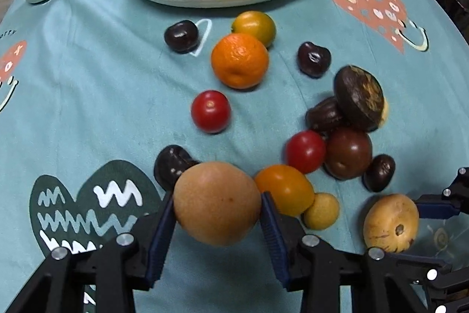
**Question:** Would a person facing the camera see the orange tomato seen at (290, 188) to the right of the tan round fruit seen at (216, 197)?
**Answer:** No.

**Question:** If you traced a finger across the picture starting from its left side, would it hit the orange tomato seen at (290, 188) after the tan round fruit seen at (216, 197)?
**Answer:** Yes.

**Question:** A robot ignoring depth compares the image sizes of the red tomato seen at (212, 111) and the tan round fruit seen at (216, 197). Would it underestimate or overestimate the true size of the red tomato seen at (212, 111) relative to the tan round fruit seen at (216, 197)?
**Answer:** Underestimate.

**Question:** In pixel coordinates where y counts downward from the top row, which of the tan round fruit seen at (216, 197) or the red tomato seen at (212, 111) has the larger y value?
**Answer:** The tan round fruit.

